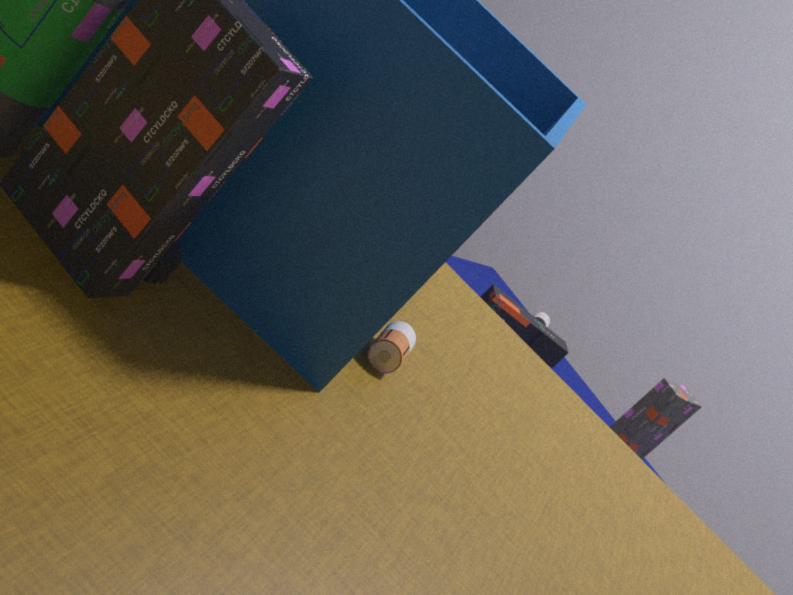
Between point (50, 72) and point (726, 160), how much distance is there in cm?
299.7

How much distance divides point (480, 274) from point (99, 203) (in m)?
1.521

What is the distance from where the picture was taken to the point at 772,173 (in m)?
3.325

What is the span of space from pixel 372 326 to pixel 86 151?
0.685ft

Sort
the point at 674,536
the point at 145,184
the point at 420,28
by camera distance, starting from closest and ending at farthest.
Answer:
the point at 145,184 < the point at 420,28 < the point at 674,536

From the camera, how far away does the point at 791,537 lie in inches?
125.25

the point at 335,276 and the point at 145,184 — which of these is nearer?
the point at 145,184

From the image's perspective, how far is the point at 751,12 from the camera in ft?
11.199

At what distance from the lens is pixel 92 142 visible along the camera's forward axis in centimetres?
63.2

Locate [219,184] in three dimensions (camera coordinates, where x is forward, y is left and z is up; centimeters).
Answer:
(63.9, 9.8, 6.2)

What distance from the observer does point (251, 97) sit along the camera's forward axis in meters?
0.590

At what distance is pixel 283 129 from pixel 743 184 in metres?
2.875

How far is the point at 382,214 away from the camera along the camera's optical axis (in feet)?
2.340

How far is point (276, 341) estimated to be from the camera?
75.0 cm

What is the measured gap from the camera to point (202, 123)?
603 millimetres

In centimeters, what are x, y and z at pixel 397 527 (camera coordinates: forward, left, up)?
(69.6, -0.1, -13.9)

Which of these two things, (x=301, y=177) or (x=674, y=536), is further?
(x=674, y=536)
